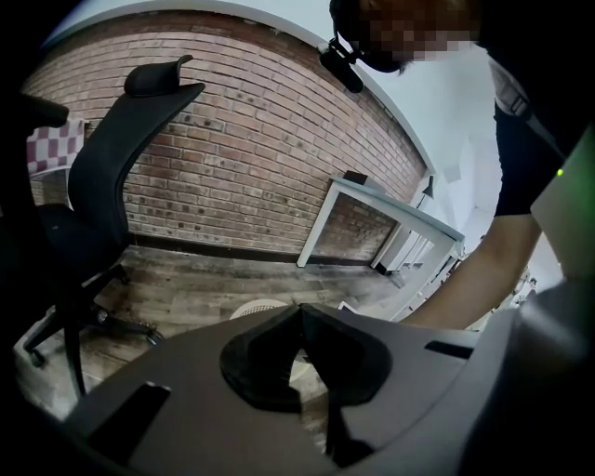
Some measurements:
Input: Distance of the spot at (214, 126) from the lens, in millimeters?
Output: 530 mm
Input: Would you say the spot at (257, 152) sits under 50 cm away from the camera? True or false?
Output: False
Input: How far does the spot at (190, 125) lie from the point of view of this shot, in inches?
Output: 18.8 in
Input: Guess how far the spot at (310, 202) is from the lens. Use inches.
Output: 37.6 in
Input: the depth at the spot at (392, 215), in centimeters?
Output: 50.8 cm
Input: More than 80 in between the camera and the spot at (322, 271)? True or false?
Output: False
